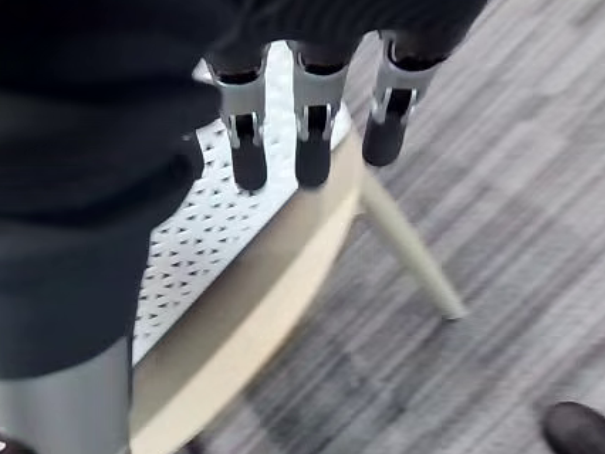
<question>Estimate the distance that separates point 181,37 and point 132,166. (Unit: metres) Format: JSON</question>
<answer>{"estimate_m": 0.018}</answer>
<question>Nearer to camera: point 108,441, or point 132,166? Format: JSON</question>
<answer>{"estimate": "point 132,166"}</answer>
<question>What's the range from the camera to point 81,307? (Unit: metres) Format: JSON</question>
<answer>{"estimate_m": 0.067}</answer>
